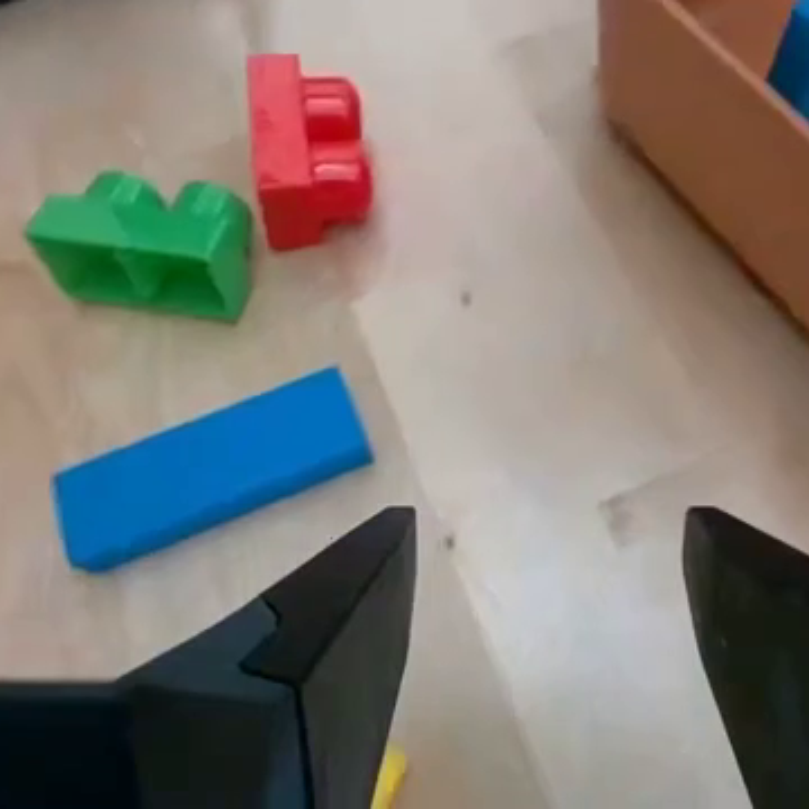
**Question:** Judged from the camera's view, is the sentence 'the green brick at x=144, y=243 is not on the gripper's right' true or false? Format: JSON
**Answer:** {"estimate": "true"}

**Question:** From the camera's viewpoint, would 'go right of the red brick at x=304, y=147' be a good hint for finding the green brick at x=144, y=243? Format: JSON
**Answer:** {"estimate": "no"}

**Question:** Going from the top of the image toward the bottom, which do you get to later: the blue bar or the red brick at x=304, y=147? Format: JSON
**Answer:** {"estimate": "the blue bar"}

